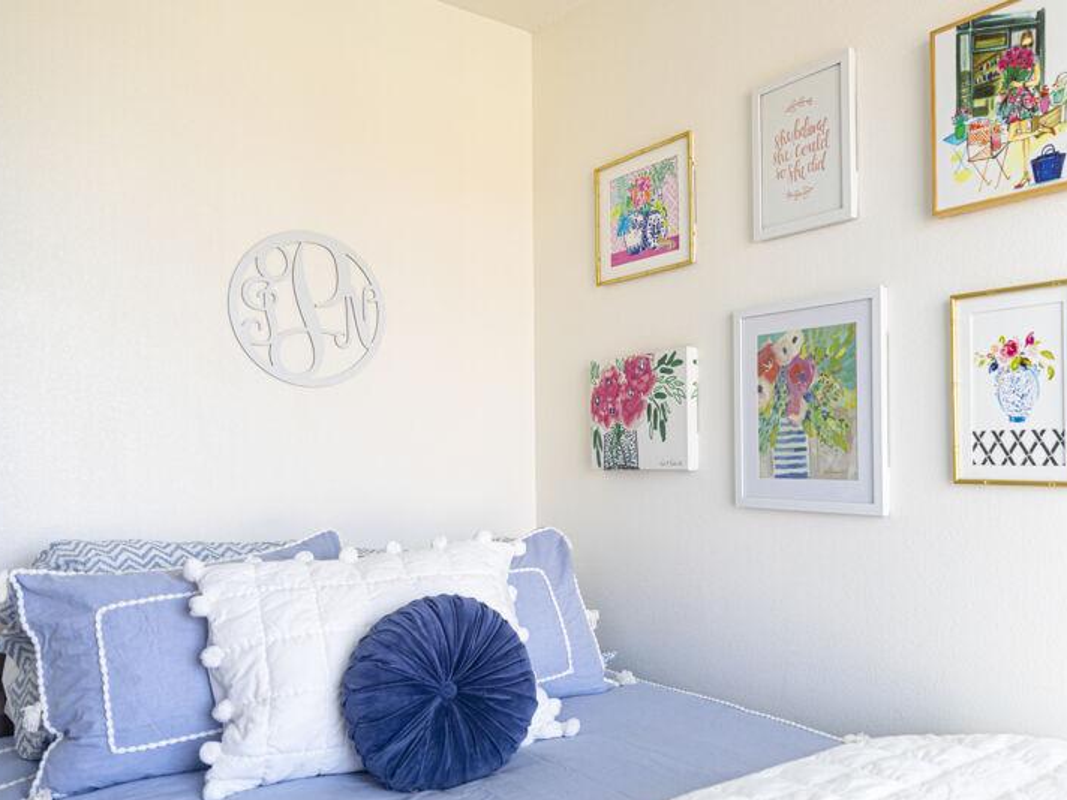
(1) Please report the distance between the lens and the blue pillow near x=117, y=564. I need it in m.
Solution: I'd say 2.544m.
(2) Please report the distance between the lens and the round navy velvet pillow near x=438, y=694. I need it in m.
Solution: I'd say 2.239m.
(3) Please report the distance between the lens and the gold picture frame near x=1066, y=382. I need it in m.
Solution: I'd say 2.215m.
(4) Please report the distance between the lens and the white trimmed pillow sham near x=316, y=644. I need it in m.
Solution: I'd say 2.262m.
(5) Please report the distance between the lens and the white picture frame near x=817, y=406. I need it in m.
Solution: I'd say 2.660m.
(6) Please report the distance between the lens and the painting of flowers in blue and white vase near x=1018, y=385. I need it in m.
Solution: I'd say 2.283m.
